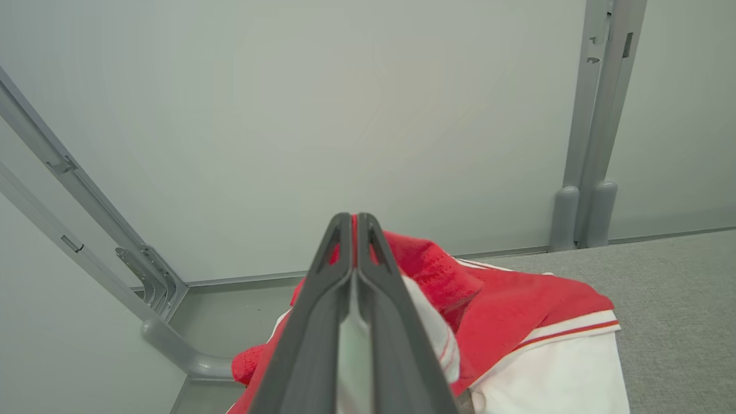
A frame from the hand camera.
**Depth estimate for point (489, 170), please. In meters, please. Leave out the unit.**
0.611

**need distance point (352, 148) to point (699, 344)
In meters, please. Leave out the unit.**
0.500

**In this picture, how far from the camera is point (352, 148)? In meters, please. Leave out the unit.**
0.609

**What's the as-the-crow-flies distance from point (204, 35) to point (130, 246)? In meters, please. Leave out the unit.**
0.567

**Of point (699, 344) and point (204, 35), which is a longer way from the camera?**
point (204, 35)

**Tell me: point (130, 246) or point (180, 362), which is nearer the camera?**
point (180, 362)

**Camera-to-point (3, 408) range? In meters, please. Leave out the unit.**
0.352

